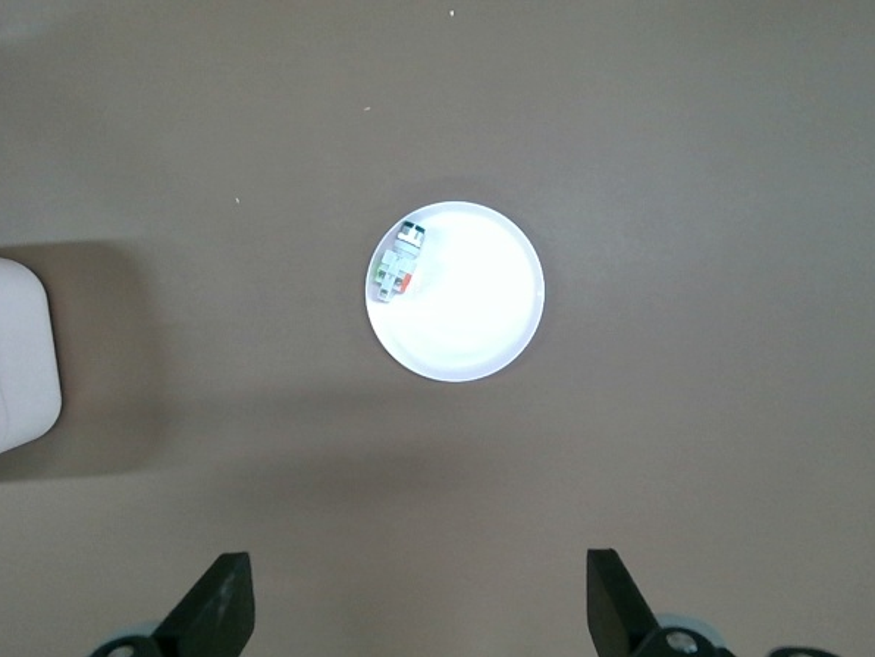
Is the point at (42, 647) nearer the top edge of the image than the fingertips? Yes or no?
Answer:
no
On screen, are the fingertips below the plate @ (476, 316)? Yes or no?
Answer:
yes
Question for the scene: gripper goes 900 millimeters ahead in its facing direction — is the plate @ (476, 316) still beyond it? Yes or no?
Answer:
no
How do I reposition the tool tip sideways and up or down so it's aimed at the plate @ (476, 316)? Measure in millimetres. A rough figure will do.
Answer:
right: 35 millimeters, up: 49 millimeters
